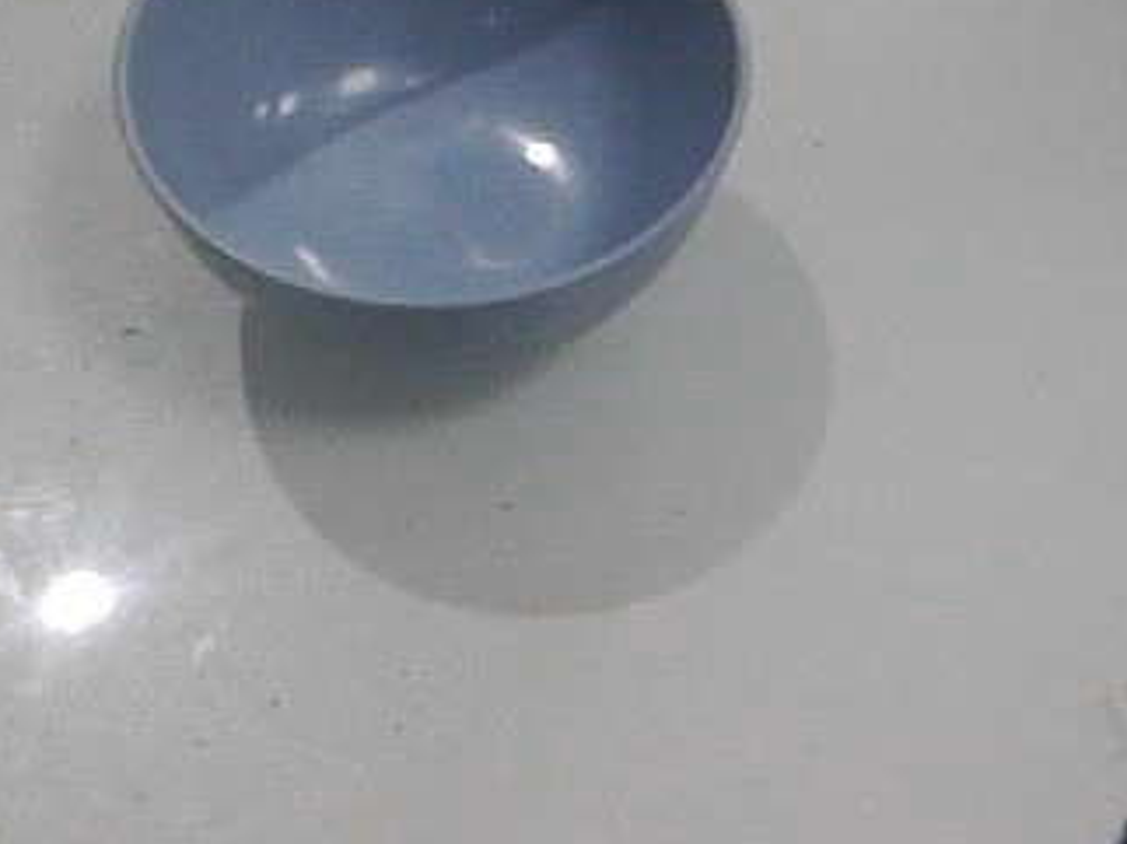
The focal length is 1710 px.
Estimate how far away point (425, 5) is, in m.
0.42
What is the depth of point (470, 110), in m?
0.43
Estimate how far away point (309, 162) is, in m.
0.42
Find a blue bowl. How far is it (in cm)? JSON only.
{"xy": [428, 85], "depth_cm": 42.9}
